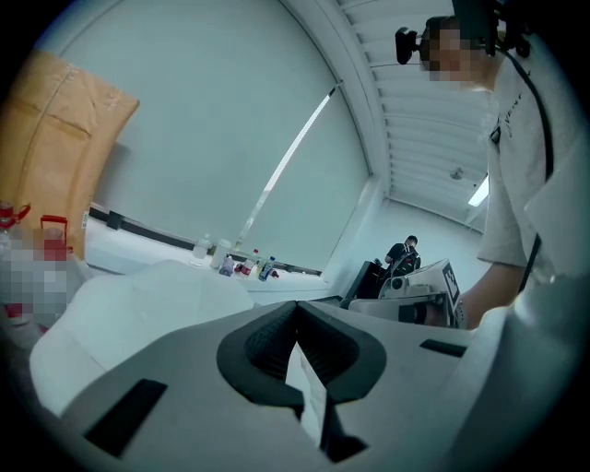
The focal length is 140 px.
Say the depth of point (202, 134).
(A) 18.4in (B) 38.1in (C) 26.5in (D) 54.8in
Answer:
C
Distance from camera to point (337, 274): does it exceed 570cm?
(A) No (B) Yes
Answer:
A
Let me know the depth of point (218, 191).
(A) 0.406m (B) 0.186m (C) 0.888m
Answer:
C
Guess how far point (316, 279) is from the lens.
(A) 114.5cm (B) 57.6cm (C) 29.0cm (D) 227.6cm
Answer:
D
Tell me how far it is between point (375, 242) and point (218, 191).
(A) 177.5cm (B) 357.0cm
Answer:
B
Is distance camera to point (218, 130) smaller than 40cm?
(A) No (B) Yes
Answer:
A
